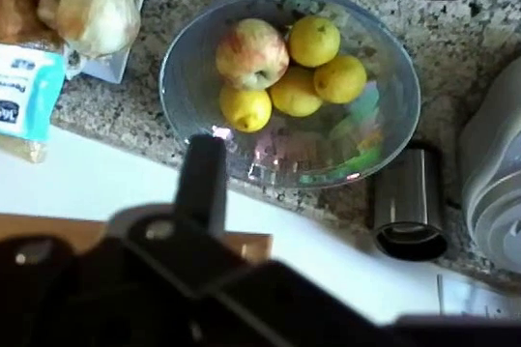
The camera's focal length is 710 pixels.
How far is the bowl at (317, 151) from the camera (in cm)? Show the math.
True span ≈ 29.2 cm
Edge pixels: (159, 87), (419, 87)
Apparent span = 419 - 159 = 260 px
Depth = focal length × true span / apparent span = 710 × 29.2 / 260 = 79.7 cm
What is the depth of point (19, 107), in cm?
80.5
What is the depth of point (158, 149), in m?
0.891
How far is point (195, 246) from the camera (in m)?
0.112
